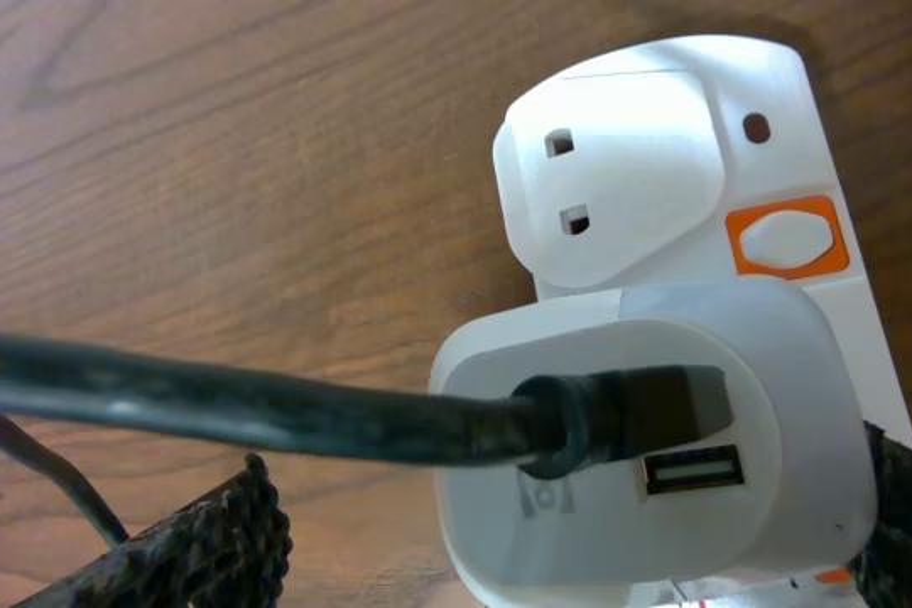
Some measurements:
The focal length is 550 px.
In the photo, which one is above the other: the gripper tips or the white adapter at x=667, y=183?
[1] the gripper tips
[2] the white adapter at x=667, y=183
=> 2
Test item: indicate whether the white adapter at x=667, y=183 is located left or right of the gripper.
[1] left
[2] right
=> 2
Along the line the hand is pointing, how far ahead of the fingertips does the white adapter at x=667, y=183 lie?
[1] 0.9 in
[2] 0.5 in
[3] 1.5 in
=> 3
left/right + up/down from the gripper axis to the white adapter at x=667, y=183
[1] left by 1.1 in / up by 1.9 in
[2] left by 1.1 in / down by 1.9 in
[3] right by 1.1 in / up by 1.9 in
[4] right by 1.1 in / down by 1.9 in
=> 3
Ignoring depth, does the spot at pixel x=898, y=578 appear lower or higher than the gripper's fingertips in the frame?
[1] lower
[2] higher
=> 1
